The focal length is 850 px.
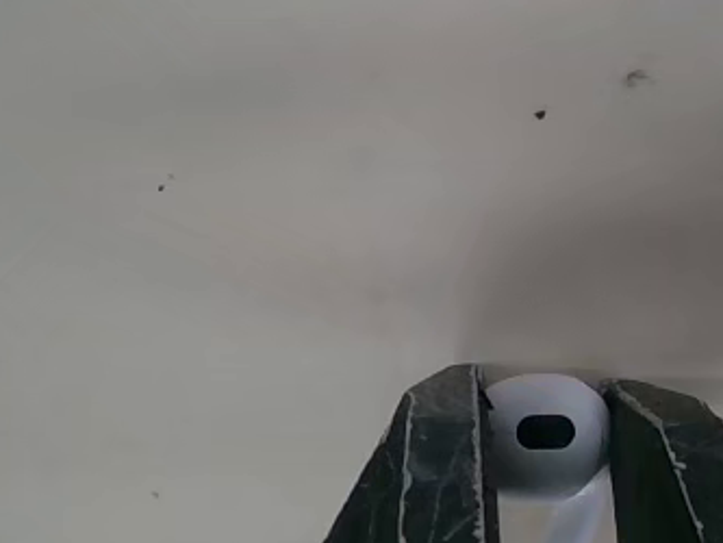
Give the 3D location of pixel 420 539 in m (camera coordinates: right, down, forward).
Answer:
(0.005, 0.021, 0.066)

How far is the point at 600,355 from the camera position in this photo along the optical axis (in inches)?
4.02

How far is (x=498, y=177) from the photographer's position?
3.92 inches

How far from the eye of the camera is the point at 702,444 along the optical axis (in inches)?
2.89

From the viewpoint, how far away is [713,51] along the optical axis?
3.65 inches

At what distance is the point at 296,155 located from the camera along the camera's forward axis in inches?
4.06

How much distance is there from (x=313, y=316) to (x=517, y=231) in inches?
1.06

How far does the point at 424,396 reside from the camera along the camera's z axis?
0.09 m

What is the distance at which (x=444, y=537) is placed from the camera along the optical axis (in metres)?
0.07

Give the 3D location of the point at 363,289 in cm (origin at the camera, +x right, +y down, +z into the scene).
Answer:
(0.1, 0.2, 10.5)

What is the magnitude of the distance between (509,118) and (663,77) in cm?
1.8

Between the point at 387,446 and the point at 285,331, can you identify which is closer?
the point at 387,446

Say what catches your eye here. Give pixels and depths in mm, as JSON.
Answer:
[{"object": "white earbud", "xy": [546, 428], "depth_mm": 90}]

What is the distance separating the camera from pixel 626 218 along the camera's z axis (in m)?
0.10

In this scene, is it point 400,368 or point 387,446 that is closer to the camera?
point 387,446

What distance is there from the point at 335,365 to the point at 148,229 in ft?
0.09

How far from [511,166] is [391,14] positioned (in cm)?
2.2
